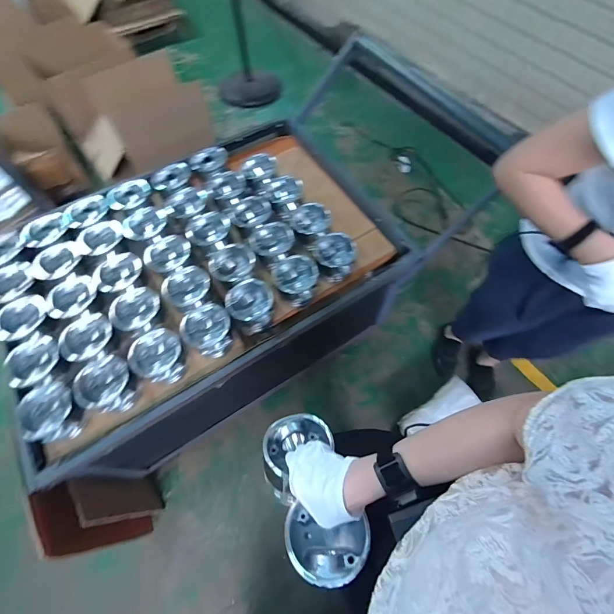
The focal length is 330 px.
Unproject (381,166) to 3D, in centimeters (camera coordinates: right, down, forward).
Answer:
(45.3, -85.4, 200.5)

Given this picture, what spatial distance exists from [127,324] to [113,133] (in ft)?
4.393

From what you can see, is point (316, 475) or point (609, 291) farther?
point (609, 291)

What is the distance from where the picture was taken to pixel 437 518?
1.084 ft

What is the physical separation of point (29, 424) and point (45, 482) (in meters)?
0.126

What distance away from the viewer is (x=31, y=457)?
72.3cm

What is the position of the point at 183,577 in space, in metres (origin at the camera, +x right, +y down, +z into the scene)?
(-0.434, 0.947, 1.153)

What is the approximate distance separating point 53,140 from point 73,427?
5.878 ft

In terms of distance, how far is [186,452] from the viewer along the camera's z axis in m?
1.328

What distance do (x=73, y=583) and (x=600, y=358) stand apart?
228.9cm

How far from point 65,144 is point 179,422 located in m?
1.721

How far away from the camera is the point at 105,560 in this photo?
120.3 centimetres

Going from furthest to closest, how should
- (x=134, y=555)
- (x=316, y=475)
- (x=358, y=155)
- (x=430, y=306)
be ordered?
(x=358, y=155), (x=430, y=306), (x=134, y=555), (x=316, y=475)

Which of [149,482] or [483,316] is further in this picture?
[149,482]

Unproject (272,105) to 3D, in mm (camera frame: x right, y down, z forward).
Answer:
(-243, -1441, 2348)

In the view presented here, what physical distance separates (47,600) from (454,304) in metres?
2.028

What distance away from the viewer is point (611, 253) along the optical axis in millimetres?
538

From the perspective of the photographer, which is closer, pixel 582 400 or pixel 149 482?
pixel 582 400

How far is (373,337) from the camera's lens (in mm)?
1554

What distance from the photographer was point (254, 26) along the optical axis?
209.2cm

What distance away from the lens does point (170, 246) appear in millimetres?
930

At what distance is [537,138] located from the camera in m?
0.523

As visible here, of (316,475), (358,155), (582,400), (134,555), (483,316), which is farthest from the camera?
(358,155)
